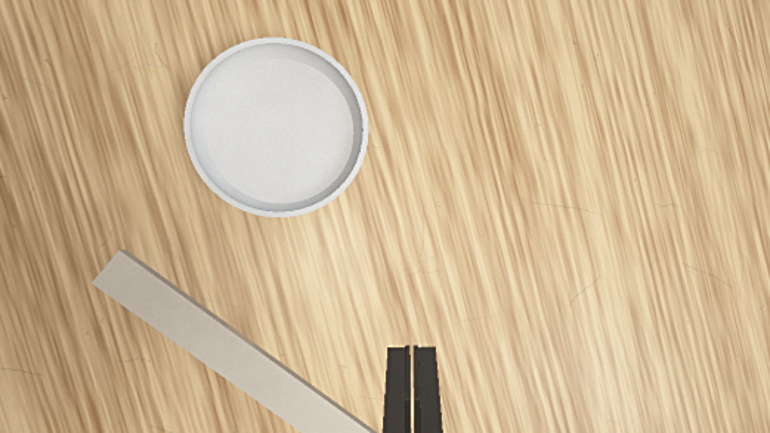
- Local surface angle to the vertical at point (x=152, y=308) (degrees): 90
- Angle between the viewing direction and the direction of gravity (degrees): 5
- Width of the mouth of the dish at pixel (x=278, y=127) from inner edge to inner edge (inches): 2
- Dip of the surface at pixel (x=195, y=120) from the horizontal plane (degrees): 64
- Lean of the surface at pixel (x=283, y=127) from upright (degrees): 90
